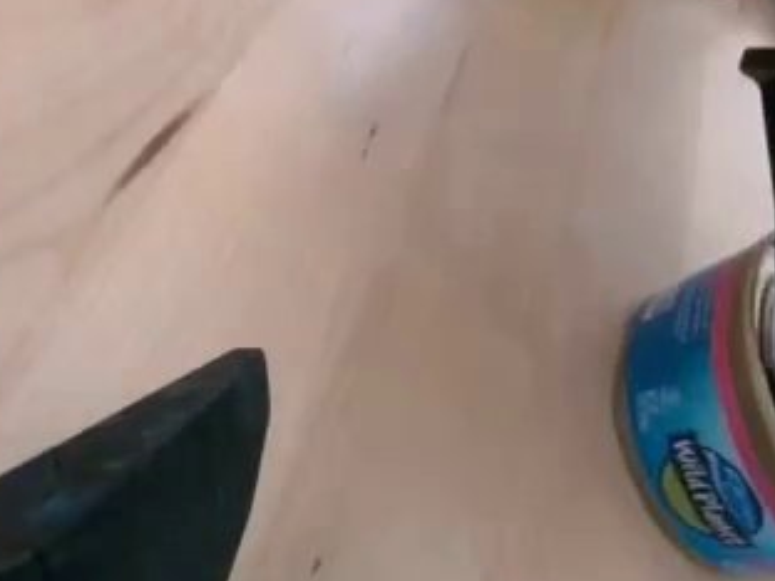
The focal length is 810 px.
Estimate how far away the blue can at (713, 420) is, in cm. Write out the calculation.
Real size ≈ 7.0 cm
Opposite edges: (685, 282), (745, 574)
Apparent size = sqrt((745 - 685)^2 + (574 - 282)^2) = 298 px
Depth = focal length * real size / apparent size = 810 * 7.0 / 298 = 19.0 cm
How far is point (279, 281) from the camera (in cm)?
15.4
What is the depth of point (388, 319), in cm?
16.7
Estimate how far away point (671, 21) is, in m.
0.303
